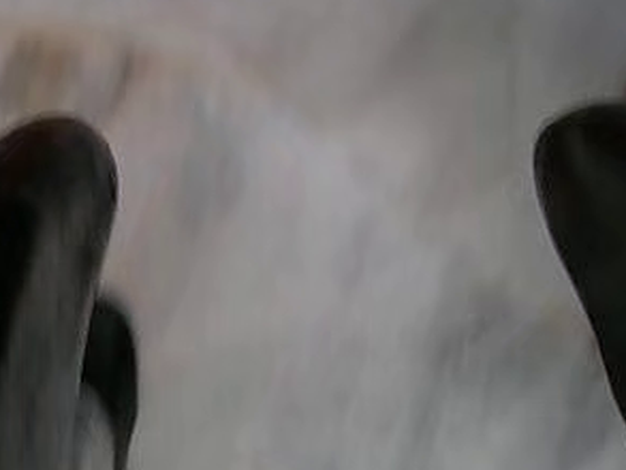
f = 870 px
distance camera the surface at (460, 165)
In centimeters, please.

67.0 cm

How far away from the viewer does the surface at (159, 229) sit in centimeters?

64.2 cm

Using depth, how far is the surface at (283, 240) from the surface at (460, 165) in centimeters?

14.5 cm

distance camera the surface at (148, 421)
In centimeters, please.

65.1 cm

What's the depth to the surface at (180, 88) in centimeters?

63.5 cm

